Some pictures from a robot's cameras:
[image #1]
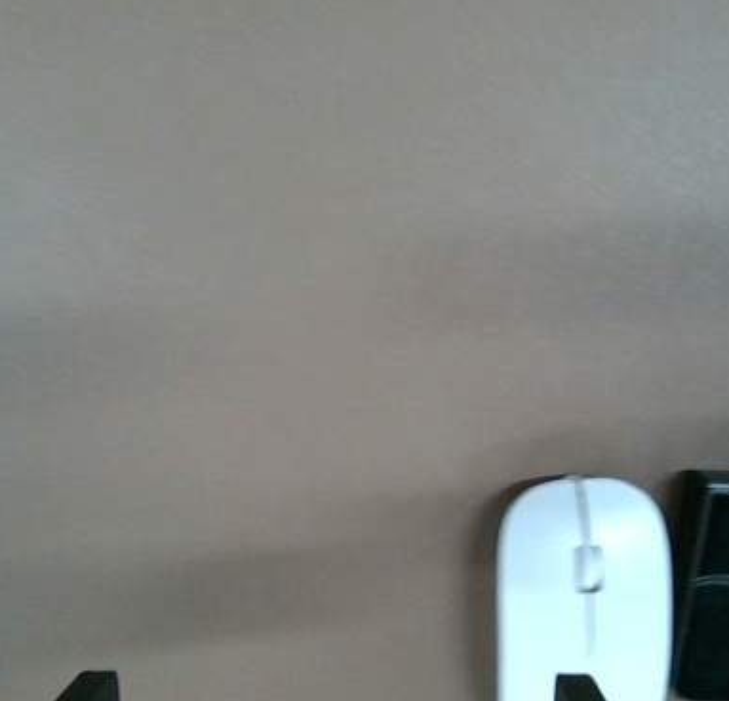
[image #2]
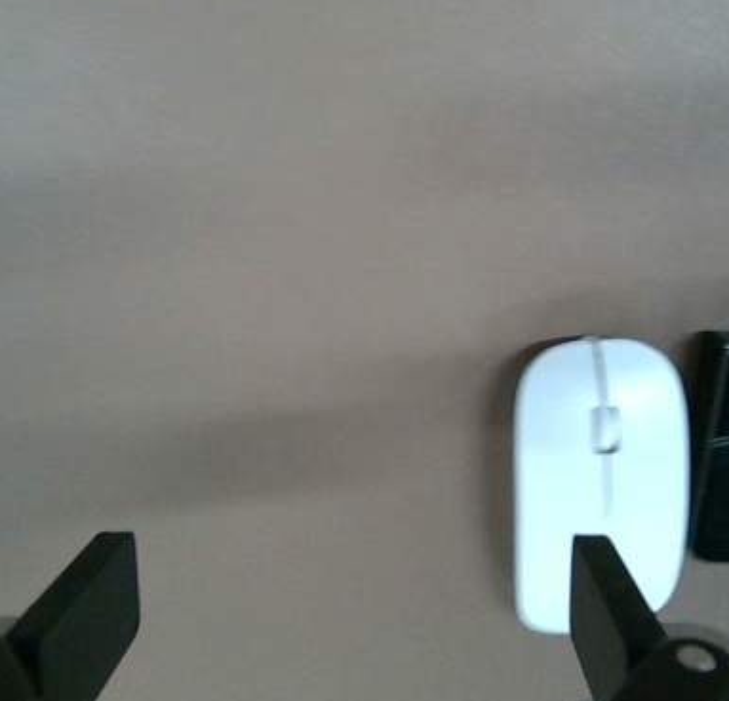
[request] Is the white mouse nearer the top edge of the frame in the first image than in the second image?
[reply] No
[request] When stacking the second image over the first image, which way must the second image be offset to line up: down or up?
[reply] Down
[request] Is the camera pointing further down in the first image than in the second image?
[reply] No
